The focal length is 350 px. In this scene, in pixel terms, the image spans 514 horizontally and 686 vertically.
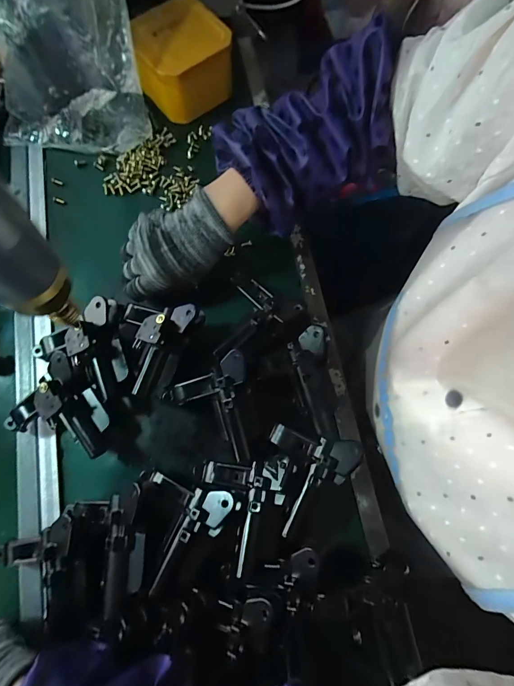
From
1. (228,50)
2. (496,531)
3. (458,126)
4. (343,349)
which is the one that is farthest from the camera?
(343,349)

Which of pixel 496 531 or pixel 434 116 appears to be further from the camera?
pixel 434 116

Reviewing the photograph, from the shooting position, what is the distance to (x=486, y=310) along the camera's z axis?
0.684ft

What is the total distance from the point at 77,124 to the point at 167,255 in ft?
0.759

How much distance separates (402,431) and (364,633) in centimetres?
17.0

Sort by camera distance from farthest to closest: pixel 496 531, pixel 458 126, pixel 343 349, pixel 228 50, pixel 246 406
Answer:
1. pixel 343 349
2. pixel 228 50
3. pixel 246 406
4. pixel 458 126
5. pixel 496 531

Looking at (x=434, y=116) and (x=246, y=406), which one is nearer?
(x=434, y=116)

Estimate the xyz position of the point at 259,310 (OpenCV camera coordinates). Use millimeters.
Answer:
(2, -32, 336)

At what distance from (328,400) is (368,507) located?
11.1 centimetres

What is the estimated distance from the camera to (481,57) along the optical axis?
21.6cm

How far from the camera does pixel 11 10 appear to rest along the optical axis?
1.021 ft

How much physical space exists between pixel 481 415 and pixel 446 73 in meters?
0.217

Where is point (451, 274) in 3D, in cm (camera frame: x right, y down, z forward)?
(13.5, -4.7, 24.2)

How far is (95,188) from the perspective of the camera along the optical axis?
15.91 inches

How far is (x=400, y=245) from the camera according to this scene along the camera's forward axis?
0.674 m

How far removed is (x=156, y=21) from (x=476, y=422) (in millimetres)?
519

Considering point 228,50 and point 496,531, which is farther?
point 228,50

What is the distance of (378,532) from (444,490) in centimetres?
12.3

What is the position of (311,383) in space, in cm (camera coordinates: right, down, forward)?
(4.8, 3.7, 31.1)

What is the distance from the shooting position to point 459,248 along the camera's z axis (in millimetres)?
240

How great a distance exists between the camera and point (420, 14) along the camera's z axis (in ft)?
2.237

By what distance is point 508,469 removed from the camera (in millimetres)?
191

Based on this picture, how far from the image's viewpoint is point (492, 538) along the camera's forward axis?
0.636 ft
